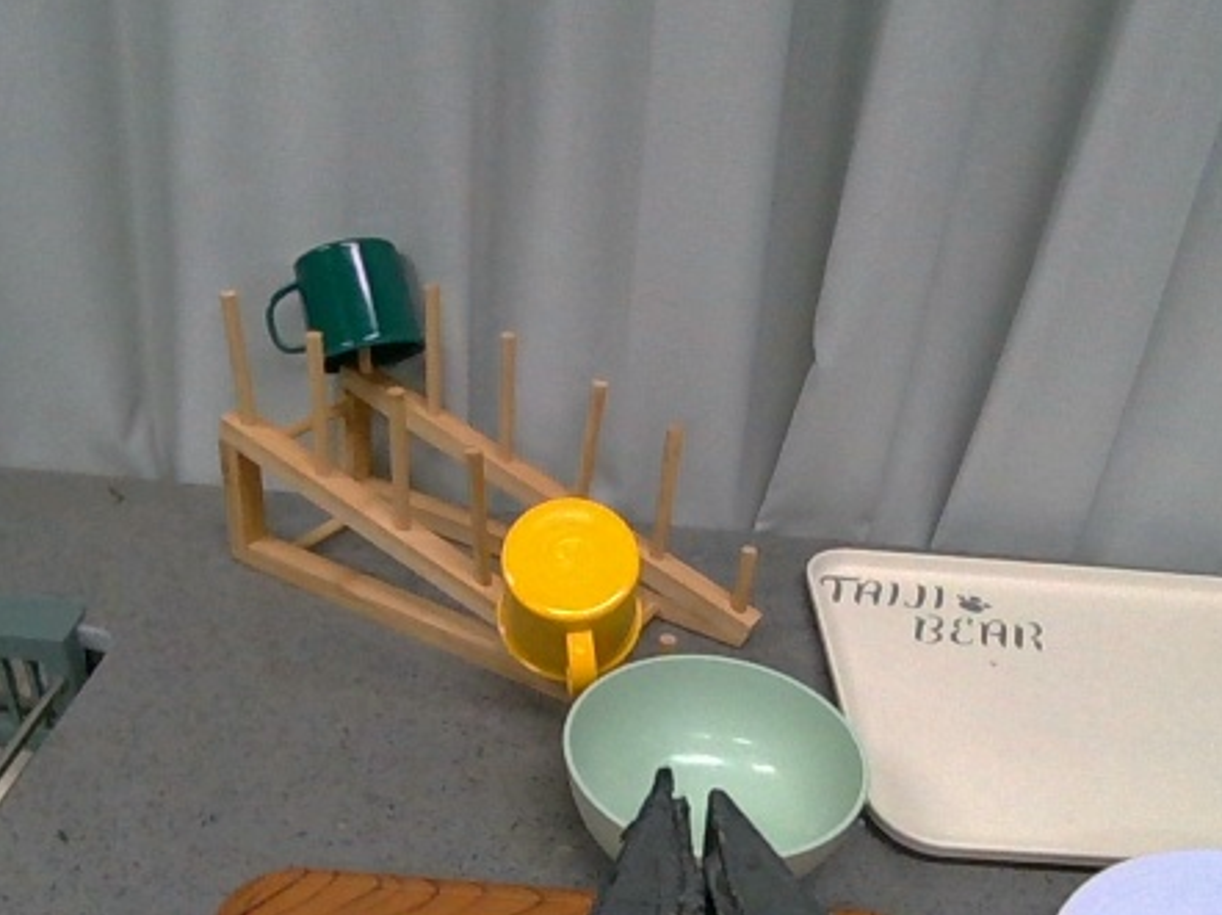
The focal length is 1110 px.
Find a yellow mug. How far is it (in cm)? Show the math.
Location: (568, 609)
Edges: (569, 498), (569, 689)
Size in pixels = 689 - 498 = 191 px
Real size: about 9.3 cm
Distance = focal length * real size / size in pixels = 1110 * 9.3 / 191 = 54.0 cm
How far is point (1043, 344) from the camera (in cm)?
68.4
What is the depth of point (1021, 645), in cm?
68.9
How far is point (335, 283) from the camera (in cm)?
68.6
